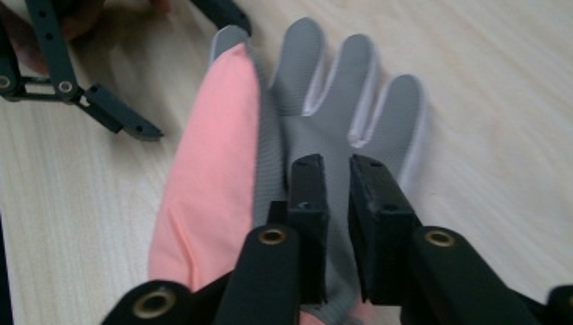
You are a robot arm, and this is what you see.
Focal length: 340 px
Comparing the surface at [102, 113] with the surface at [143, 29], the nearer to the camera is the surface at [102, 113].
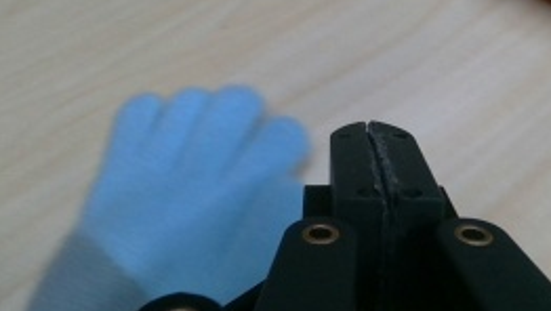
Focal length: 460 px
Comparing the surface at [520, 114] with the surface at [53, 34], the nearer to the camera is the surface at [520, 114].
